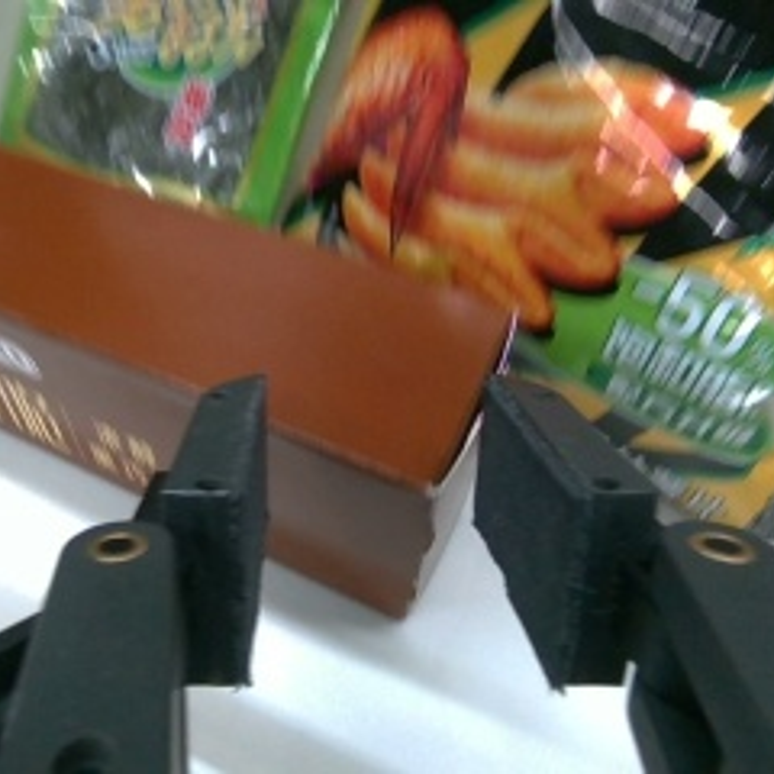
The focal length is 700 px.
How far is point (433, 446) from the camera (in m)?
0.116
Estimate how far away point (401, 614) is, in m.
0.148
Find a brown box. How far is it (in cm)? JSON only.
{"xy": [62, 298], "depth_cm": 13.9}
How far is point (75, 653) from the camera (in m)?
0.055
